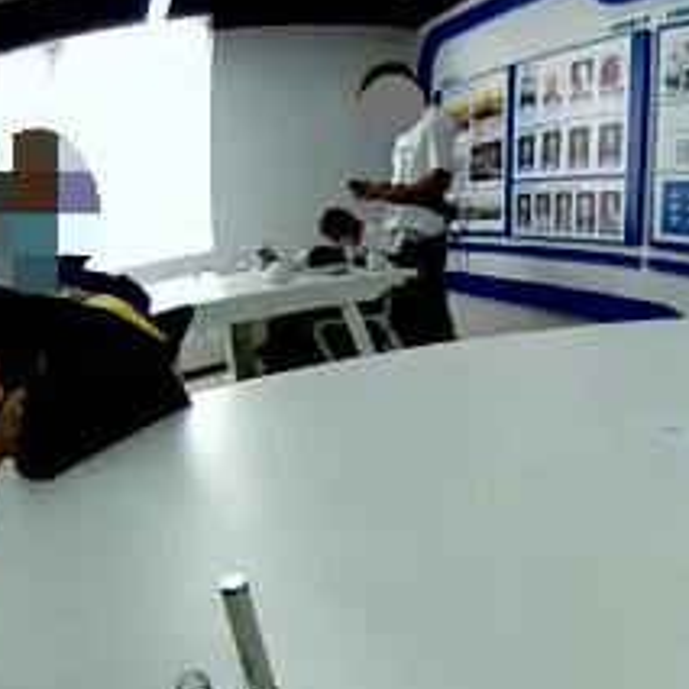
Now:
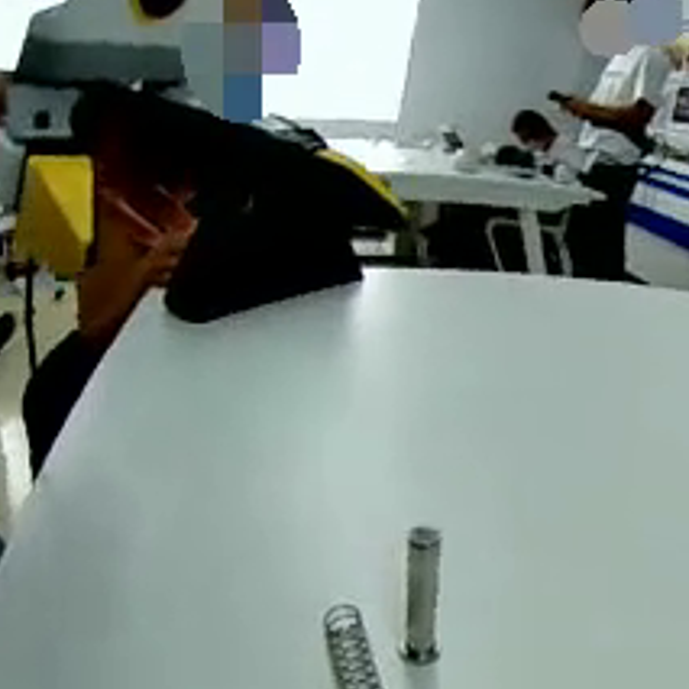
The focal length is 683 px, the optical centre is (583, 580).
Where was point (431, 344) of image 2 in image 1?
[265, 446]
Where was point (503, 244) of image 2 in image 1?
[333, 344]
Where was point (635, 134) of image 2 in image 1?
[436, 203]
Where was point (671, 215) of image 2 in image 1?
[487, 273]
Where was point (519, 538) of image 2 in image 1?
[346, 585]
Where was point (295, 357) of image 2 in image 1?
[142, 490]
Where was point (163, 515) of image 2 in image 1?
[39, 647]
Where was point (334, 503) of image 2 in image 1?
[181, 598]
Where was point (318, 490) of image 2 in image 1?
[167, 591]
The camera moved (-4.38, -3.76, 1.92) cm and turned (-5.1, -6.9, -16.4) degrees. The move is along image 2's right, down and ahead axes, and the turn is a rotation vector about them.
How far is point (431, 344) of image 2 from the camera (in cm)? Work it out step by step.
Same point in image 1: (265, 446)
Lens distortion: too large to triangulate
Estimated depth ~ 54.3 cm
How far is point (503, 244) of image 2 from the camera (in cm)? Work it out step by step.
Same point in image 1: (333, 344)
Lens distortion: too large to triangulate
Estimated depth ~ 222.9 cm
